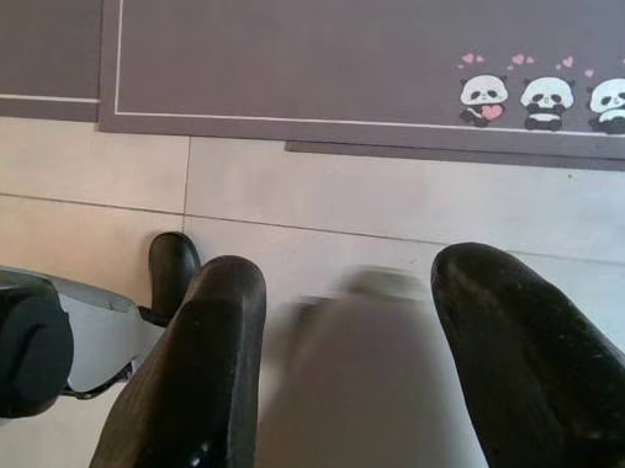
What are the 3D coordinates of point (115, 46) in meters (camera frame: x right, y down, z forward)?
(-0.259, -0.247, 0.643)

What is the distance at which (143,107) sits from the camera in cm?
65.3

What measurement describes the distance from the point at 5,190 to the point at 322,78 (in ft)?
1.551

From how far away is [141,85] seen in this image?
0.648 metres

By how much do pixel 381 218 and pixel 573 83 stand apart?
265mm

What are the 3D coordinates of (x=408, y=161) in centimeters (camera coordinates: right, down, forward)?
(11.8, -8.9, 62.4)

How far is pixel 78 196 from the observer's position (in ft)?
2.211

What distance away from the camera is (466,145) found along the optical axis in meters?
0.618

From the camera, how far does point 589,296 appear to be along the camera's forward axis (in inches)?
24.19

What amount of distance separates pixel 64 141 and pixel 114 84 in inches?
4.22

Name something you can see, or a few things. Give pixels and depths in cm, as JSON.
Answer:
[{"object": "grey floor mat", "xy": [295, 35], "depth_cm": 61.6}]

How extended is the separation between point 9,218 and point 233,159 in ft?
1.129

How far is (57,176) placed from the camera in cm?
67.7

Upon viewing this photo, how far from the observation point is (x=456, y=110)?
2.010 feet

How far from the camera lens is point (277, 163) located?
64.1cm
